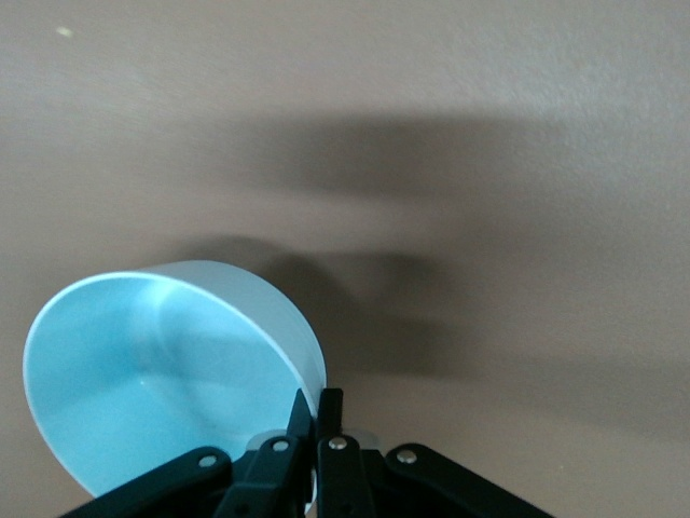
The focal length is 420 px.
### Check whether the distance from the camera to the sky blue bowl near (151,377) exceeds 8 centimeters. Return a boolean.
True

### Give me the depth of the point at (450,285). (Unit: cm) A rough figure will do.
18 centimeters.

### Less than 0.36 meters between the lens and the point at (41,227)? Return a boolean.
True

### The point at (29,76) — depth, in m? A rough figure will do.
0.22 meters.

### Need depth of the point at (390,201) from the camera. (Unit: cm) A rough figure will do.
18 centimeters.

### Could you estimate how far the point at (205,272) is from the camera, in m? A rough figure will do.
0.15 meters.

